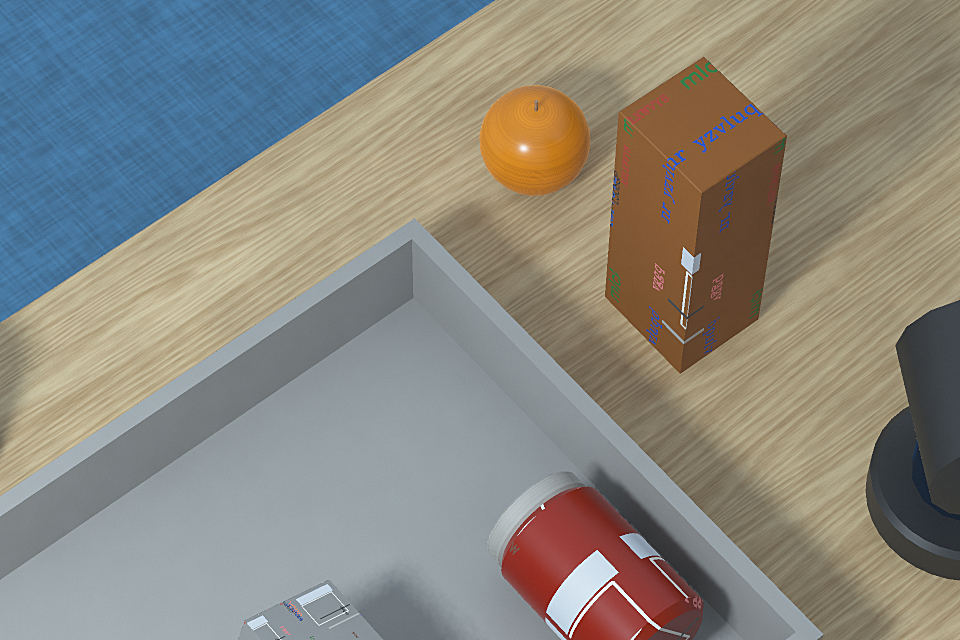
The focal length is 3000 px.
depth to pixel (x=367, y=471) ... 198 cm
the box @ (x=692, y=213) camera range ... 187 cm
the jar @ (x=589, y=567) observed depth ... 185 cm
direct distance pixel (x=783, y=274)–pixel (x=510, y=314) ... 19 cm
